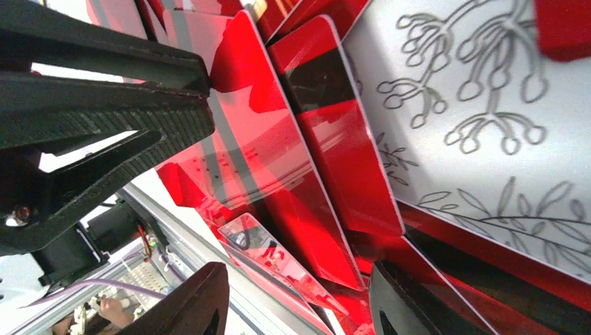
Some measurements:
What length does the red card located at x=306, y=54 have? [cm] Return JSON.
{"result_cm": 5.7}
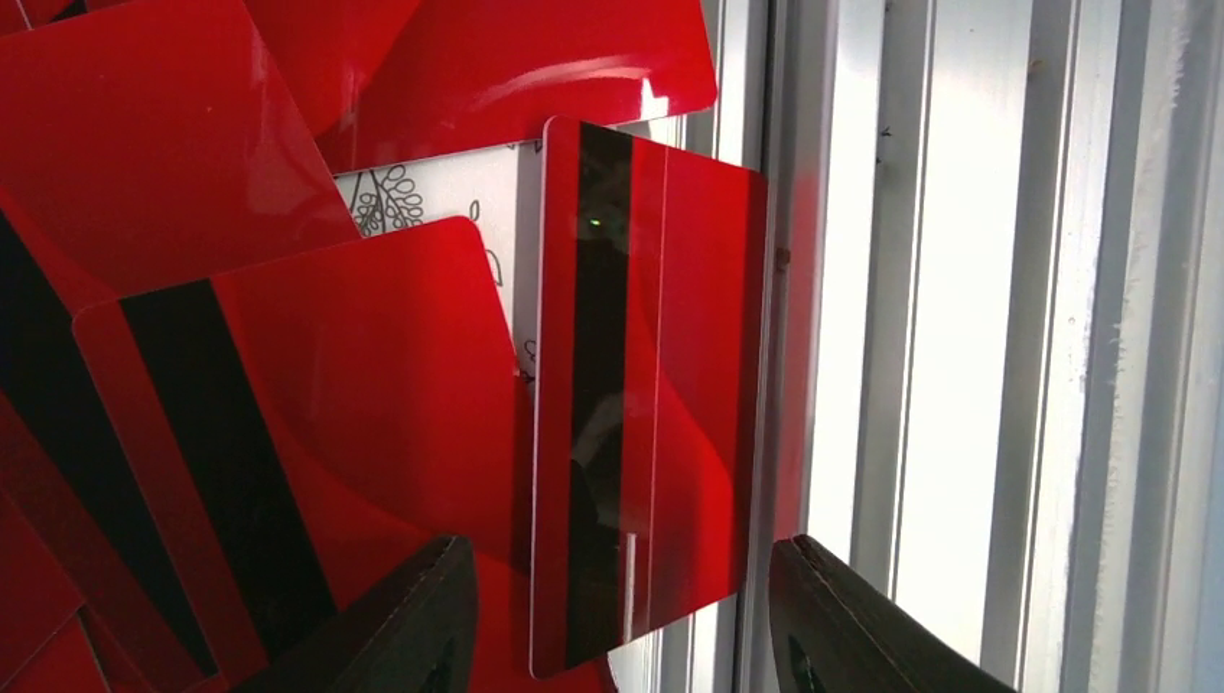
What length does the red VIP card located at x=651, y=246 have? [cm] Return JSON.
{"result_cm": 8.3}
